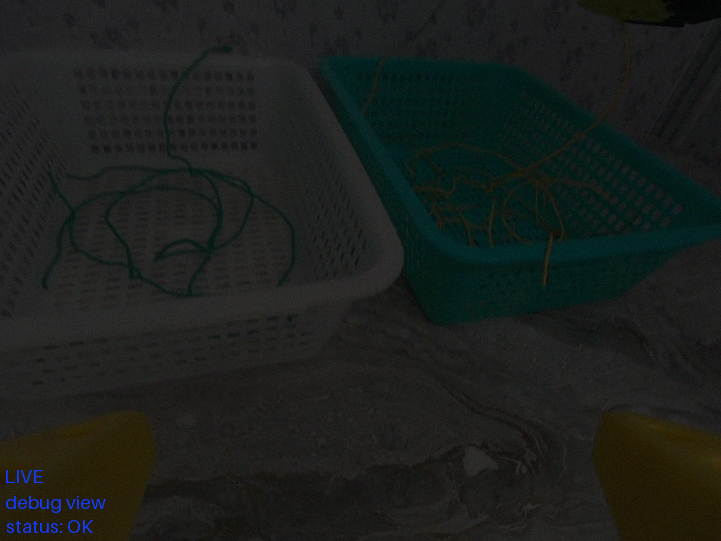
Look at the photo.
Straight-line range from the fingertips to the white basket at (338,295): 13.0 cm.
